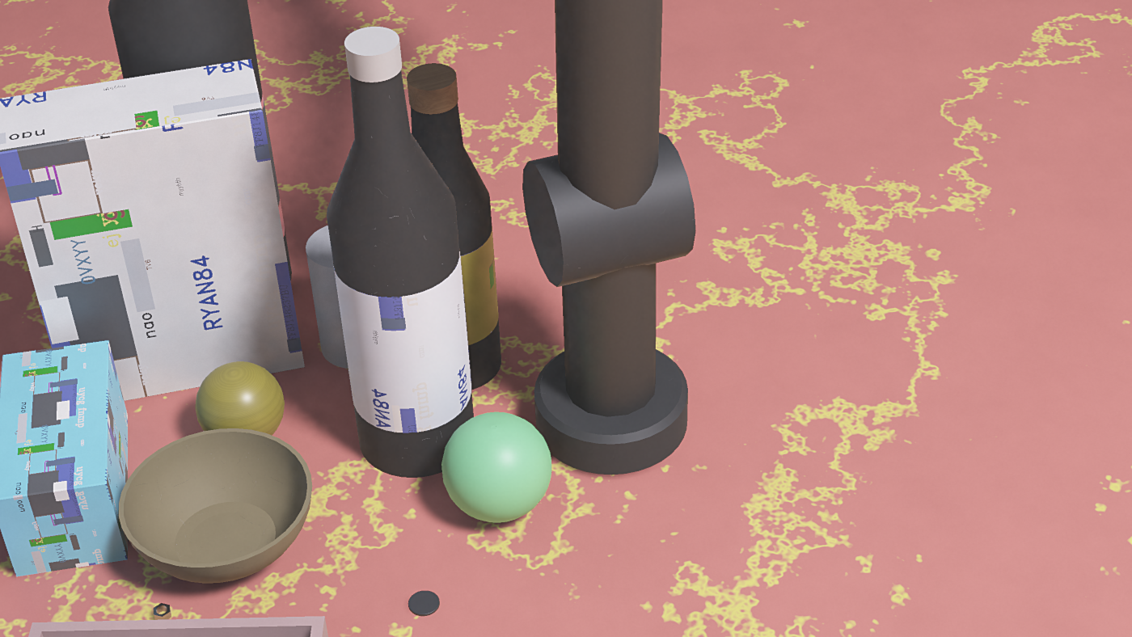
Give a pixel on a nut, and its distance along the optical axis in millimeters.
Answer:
(161, 609), 1083 millimeters

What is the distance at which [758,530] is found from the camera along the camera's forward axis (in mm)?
1120

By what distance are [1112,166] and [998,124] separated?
0.319 ft

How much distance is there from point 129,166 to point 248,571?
0.844 feet

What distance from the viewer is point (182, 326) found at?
119.8 centimetres

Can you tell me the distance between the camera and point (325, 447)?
118.7 centimetres

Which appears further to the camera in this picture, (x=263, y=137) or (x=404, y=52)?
(x=404, y=52)

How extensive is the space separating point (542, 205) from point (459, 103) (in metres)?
0.45

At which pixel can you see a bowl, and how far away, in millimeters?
[217,504], 1144 millimeters

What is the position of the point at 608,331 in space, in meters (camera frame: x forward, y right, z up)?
(1.104, 0.026, -0.008)

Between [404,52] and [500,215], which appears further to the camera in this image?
[404,52]

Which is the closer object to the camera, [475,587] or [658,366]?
[475,587]

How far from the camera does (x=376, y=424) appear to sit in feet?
3.74

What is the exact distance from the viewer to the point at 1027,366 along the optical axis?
1226mm

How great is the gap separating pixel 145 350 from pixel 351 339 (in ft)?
0.58

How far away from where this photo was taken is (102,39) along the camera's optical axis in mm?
1581

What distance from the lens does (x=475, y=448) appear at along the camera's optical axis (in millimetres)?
1091

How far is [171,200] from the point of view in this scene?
113.4cm

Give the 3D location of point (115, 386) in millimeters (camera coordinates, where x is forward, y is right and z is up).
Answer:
(1172, -290, -44)
